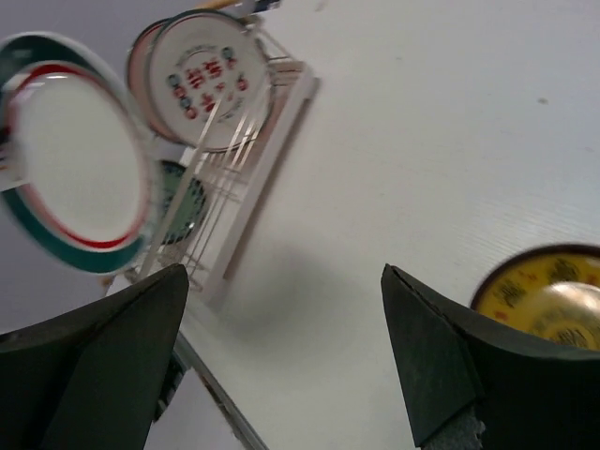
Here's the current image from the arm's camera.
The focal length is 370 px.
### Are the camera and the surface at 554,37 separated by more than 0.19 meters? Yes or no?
Yes

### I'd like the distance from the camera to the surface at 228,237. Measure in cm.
~58 centimeters

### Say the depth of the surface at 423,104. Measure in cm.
~45 centimeters

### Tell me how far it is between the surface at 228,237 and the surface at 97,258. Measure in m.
~0.25 meters

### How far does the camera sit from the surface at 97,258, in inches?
~13 inches

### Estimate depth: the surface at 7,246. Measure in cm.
~76 centimeters

